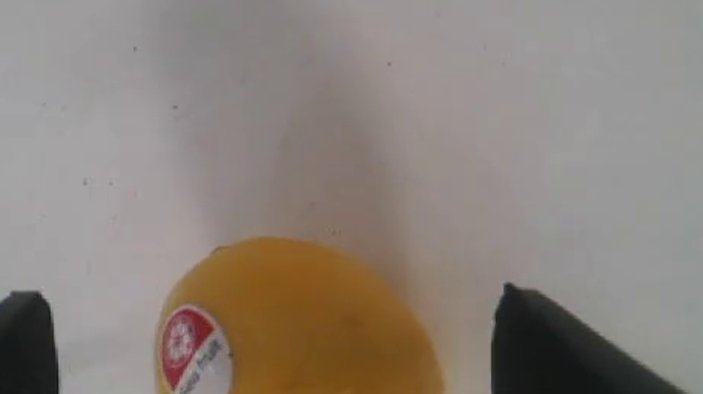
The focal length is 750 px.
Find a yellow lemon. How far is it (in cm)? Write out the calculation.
Position in the image: (306, 384)
Opposite edges: (158, 390), (444, 390)
Span in the image = 444 - 158 = 286 px
True span ≈ 5.5 cm
Depth = focal length × true span / span in the image = 750 × 5.5 / 286 = 14.4 cm
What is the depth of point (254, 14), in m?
0.206
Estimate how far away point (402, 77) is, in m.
0.185
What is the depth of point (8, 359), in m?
0.098
